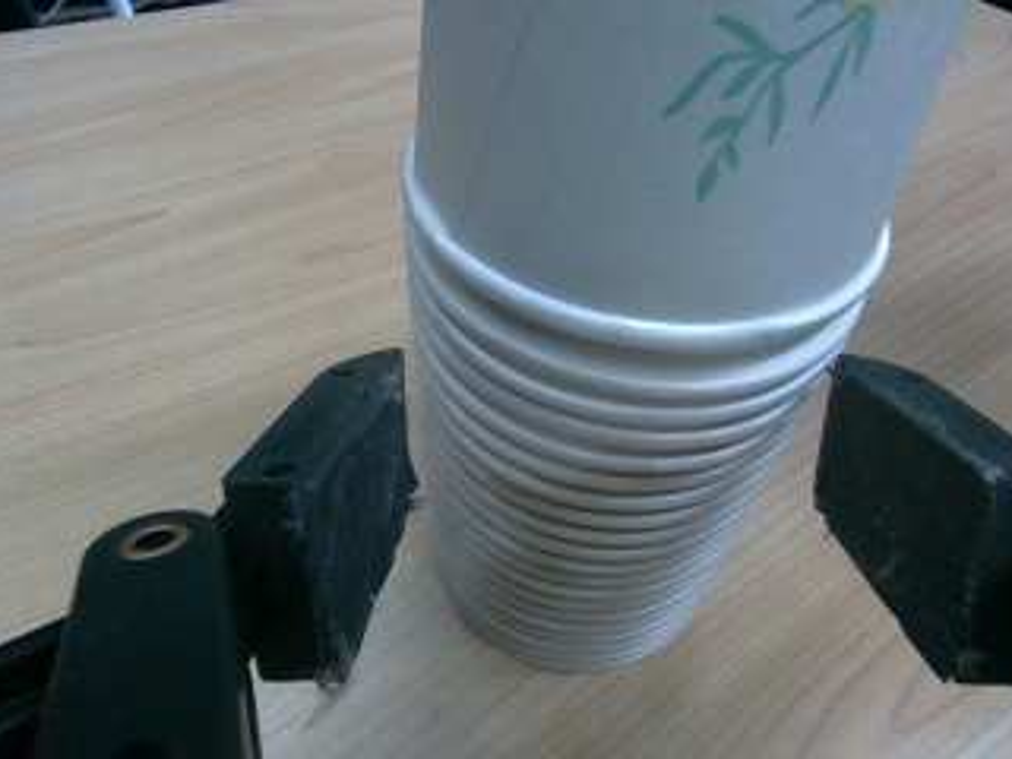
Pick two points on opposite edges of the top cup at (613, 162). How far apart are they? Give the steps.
Actual span ≈ 5.3 cm
Edge pixels: (415, 162), (909, 162)
Span in the image = 909 − 415 = 494 px
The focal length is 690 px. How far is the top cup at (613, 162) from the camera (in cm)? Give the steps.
Distance = focal length × actual span ÷ span in the image = 690 × 5.3 ÷ 494 = 7.4 cm
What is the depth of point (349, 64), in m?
0.356
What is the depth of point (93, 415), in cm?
19.6
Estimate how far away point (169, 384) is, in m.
0.205
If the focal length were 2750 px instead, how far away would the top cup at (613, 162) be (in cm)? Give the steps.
Distance = focal length × actual span ÷ span in the image = 2750 × 5.3 ÷ 494 = 29.5 cm
